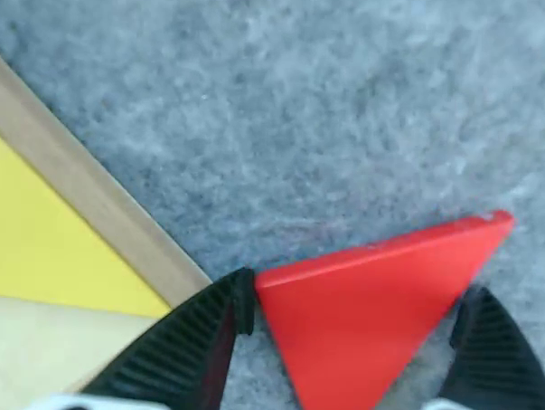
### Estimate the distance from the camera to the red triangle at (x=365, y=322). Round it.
Approx. 0.12m.

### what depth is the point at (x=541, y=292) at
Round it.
Approx. 0.12m.

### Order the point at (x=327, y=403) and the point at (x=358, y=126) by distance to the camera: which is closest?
The point at (x=358, y=126).

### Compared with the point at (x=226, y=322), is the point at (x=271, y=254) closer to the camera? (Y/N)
N.

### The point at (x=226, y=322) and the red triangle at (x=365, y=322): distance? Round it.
Approx. 0.04m.

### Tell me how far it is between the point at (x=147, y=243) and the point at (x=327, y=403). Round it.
Approx. 0.08m.

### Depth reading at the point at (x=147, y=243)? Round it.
Approx. 0.13m.

